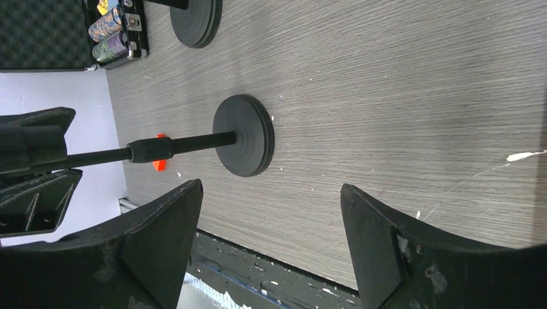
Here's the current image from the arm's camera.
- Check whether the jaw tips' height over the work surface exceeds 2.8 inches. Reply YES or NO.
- YES
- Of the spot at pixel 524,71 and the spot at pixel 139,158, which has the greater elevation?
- the spot at pixel 139,158
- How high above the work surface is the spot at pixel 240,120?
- 0.7 inches
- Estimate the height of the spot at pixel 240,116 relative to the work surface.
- 0.6 inches
